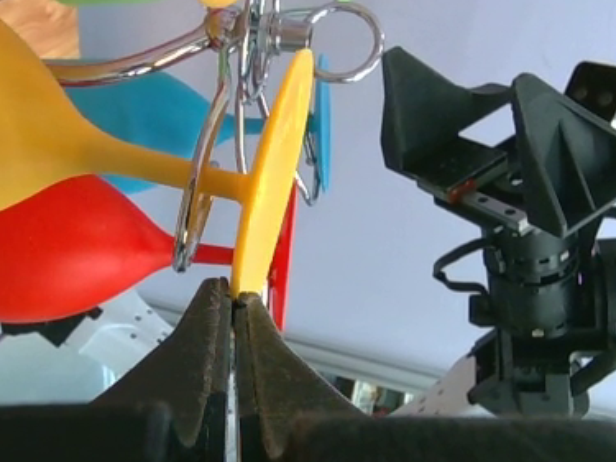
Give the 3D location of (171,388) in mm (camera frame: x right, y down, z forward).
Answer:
(-18, 21, 84)

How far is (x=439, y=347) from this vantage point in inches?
34.15

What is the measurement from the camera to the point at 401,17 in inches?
26.90

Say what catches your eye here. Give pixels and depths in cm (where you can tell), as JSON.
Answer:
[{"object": "chrome hook", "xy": [209, 140]}, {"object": "yellow foot disc", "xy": [273, 168], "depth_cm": 14.7}]

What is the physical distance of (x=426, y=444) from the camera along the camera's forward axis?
1.34 inches

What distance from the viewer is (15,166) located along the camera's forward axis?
6.09 inches

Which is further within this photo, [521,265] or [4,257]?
[521,265]

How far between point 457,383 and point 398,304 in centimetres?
34.2

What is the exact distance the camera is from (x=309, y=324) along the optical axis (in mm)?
890

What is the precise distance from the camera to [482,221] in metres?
0.39

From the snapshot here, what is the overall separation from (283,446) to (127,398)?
44 millimetres

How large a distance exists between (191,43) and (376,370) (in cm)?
70.7

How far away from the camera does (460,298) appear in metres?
0.83

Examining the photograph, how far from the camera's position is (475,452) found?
0.112 feet

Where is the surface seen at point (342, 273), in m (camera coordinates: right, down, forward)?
(0.043, 0.055, 0.842)

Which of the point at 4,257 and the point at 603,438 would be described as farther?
the point at 4,257

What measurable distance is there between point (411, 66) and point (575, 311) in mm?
196
